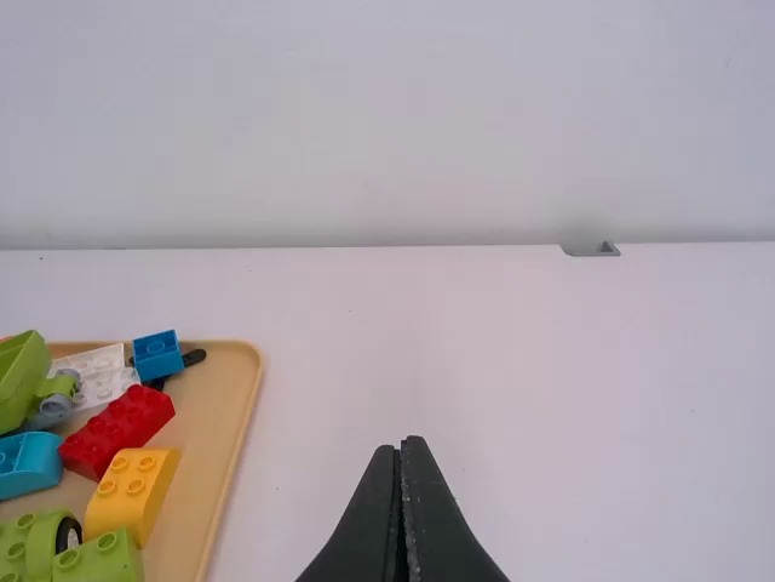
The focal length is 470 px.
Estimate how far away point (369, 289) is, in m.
0.49
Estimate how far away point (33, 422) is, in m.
0.30
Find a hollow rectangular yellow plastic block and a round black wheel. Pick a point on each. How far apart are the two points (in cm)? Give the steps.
Hollow rectangular yellow plastic block: pixel (127, 500), depth ≈ 26.4 cm
Round black wheel: pixel (68, 532), depth ≈ 25.1 cm
Offset in the image plane ≈ 2.6 cm
Depth offset = 26.4 − 25.1 = 1.3 cm
Total distance = √(offset in the image plane² + depth offset²) = √(2.6² + 1.3²) = 2.9 cm
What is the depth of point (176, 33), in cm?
46.9
